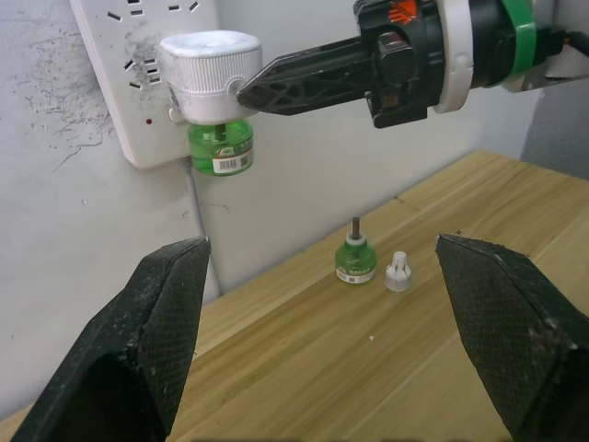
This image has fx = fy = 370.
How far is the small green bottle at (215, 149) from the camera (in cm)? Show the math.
Real size ≈ 3.9 cm
Endpoints: (192, 152), (252, 146)
Size in pixels = √((252 − 192)² + (152 − 146)²) = 60 px
Distance from the camera = focal length × real size / size in pixels = 370 × 3.9 / 60 = 24.1 cm
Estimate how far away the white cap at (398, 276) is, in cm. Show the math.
Real size ≈ 3.9 cm
Endpoints: (398, 252), (398, 291)
Size in pixels = 291 − 252 = 39 px
Distance from the camera = focal length × real size / size in pixels = 370 × 3.9 / 39 = 37.0 cm
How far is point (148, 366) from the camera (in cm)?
6.2
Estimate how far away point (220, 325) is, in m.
0.354
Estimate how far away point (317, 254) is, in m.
0.426
